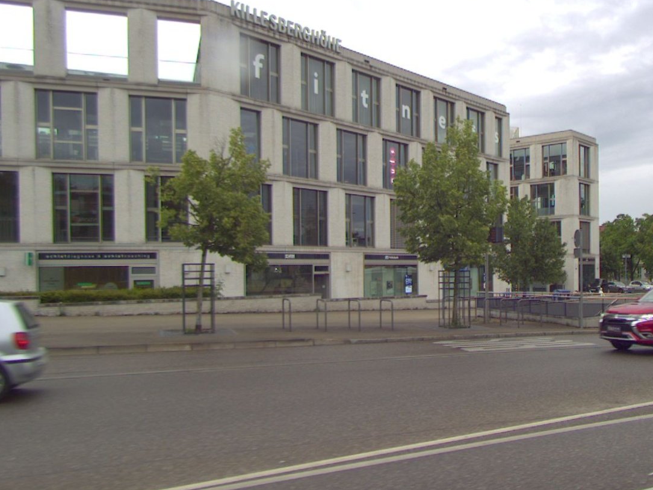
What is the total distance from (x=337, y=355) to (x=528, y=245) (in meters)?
24.8

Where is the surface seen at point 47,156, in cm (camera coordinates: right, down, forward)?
(-1351, -414, 3138)

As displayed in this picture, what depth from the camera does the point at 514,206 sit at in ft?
116

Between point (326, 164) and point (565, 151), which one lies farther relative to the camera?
point (565, 151)

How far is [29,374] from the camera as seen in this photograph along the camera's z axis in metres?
8.64

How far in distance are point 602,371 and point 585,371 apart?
0.28 m

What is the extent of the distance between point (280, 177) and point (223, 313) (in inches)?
584

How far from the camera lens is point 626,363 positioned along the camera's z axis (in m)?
10.3

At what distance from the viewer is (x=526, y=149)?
6288cm

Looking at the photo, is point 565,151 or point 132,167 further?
point 565,151

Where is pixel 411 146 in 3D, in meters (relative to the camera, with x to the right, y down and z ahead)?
(6.31, -6.91, 43.23)

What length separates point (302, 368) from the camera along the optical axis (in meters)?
11.0

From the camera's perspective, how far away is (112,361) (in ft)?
40.7

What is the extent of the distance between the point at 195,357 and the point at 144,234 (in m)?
20.6

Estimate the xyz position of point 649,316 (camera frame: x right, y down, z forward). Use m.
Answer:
(7.39, 1.56, 12.69)

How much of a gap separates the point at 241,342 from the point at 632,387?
9501 mm

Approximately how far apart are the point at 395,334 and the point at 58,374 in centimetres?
925

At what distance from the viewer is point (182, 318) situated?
64.7ft

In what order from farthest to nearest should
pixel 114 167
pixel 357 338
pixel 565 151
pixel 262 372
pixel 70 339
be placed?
pixel 565 151, pixel 114 167, pixel 357 338, pixel 262 372, pixel 70 339

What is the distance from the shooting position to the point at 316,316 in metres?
21.6

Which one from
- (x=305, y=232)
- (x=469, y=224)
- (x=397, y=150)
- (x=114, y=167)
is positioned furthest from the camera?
(x=397, y=150)

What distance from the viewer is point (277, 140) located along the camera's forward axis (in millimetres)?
35508

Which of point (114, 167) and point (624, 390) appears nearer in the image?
point (624, 390)
